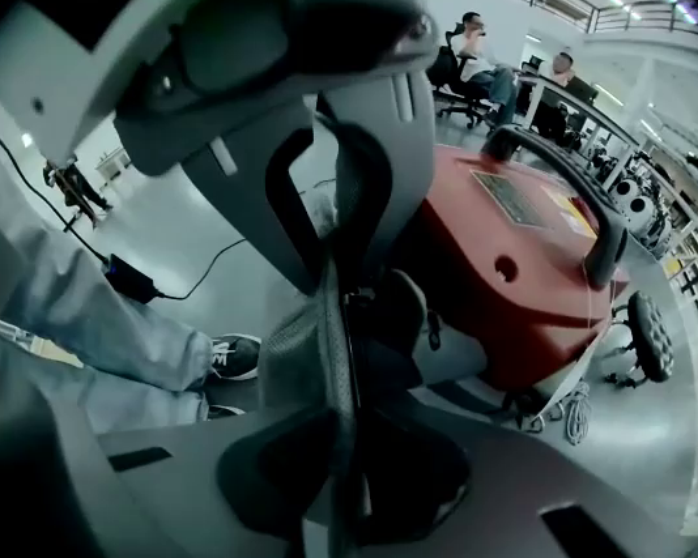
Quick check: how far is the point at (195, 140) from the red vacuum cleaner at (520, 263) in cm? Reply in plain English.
Just about 14.9 cm.
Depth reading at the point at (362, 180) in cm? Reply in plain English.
Maybe 9.7 cm.
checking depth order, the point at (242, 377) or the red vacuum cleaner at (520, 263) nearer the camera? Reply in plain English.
The red vacuum cleaner at (520, 263) is closer.
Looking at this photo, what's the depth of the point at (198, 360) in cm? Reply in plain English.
Somewhere near 40.8 cm.
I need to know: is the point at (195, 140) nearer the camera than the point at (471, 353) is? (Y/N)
Y
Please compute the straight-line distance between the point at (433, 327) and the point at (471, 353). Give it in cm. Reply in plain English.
Roughly 3.4 cm in a straight line.
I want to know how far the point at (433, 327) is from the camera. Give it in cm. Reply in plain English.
Around 10.9 cm.
